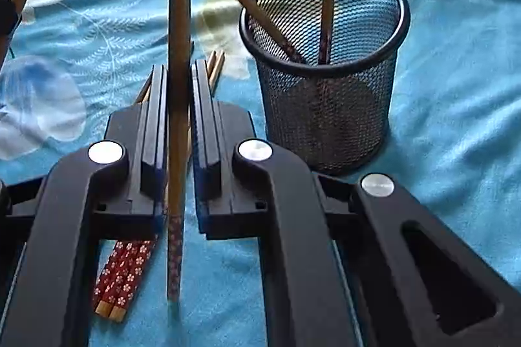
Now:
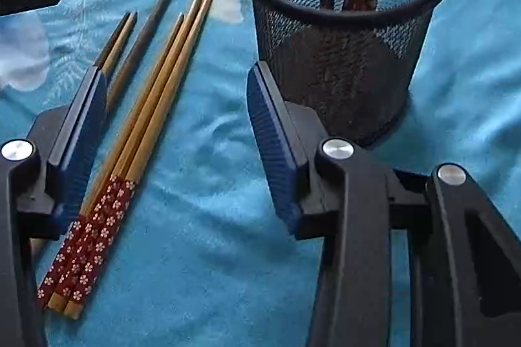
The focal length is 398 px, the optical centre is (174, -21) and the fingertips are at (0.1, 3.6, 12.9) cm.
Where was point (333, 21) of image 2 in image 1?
[316, 73]
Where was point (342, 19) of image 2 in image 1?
[323, 71]
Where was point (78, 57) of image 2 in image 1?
[111, 111]
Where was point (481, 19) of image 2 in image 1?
[455, 60]
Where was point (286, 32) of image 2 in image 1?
[284, 85]
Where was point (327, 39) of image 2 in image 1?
[318, 87]
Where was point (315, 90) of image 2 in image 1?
[308, 125]
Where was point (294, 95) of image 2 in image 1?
[293, 131]
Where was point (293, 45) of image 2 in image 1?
[290, 95]
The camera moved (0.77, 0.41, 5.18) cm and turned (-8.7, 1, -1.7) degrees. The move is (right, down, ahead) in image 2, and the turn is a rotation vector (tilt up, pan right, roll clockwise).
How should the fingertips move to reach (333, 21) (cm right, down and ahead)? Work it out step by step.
Match in image 1: (316, 73)
Lens distortion: too large to triangulate
Depth ≈ 11.5 cm
Right of the camera ≈ 4.9 cm
Down from the camera ≈ 1.3 cm
Offset = (right, down, depth) − fingertips = (4.9, 1.3, 11.5) − (0.1, 3.6, 12.9) = (4.8, -2.3, -1.4) cm
Is that point where the fingertips would close? no
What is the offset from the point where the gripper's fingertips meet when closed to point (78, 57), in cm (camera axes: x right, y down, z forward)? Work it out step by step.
Match in image 1: (111, 111)
Lens distortion: small
Corrected for the turn = (111, 111) rotated by (8.7, -1, 1.7) degrees = (103, 45)
Disparity in x = 103 − 78 = 25 px
Pixels from centre = 103 − 174 = -71 px
Depth = (focal length × move right − pixels from centre × move ahead) ÷ disparity = (398 × 0.77 − (-71) × 5.18) ÷ 25 = (306.46 − (-367.78)) ÷ 25 = 674.24 ÷ 25 = 27.0 cm
Right of the camera ≈ -6.7 cm
Down from the camera ≈ 5.5 cm
Offset = (right, down, depth) − fingertips = (-6.7, 5.5, 27.0) − (0.1, 3.6, 12.9) = (-6.8, 1.9, 14.1) cm
Is that point where the fingertips would close? no
